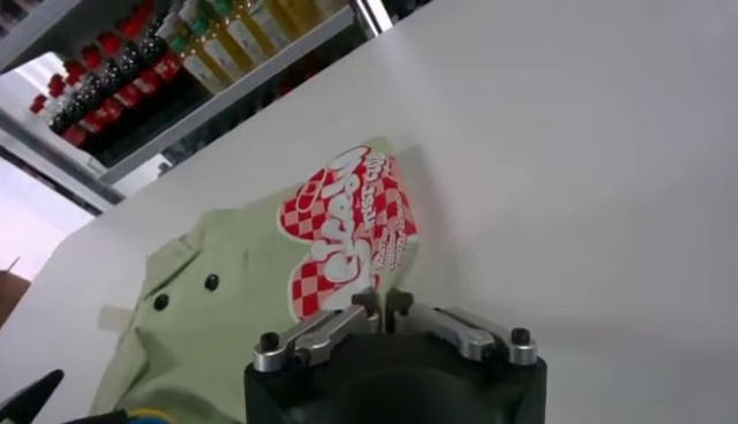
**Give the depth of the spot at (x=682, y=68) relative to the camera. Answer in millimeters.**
~223 millimeters

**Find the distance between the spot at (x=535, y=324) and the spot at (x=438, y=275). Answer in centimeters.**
~6.2 centimeters

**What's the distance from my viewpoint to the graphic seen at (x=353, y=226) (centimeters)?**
~24.9 centimeters

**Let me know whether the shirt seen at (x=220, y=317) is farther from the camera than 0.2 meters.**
Yes

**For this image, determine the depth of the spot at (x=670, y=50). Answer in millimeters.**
~235 millimeters

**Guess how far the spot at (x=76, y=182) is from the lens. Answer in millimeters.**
~1226 millimeters

